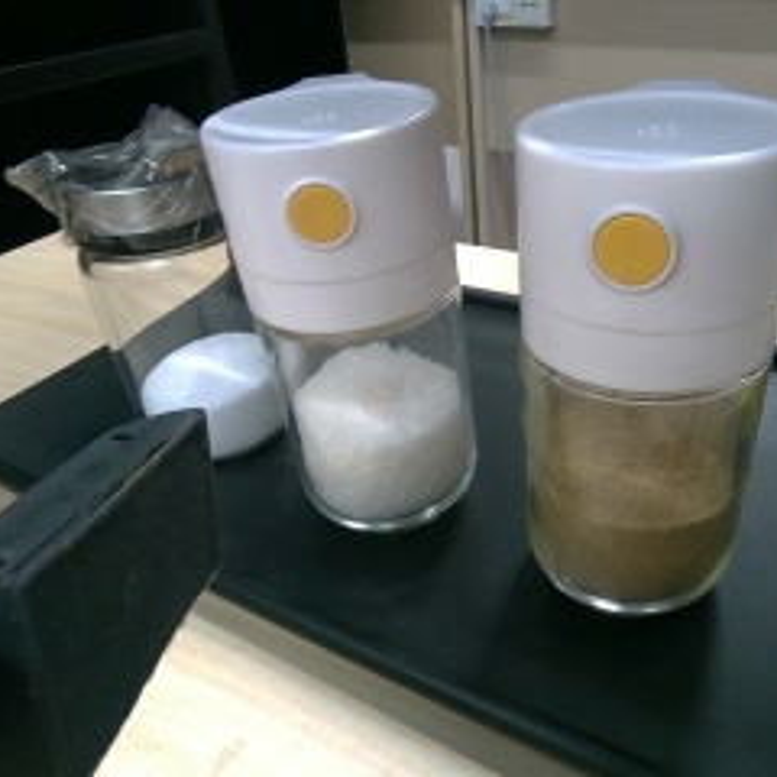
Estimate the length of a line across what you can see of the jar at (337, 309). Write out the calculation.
Physical span ≈ 5.4 cm
Edges: (260, 330), (454, 278)
Span in pixels = √((454 - 260)² + (330 - 278)²) = 201 px
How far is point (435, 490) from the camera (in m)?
0.222
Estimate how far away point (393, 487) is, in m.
0.214
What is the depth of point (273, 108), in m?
0.181
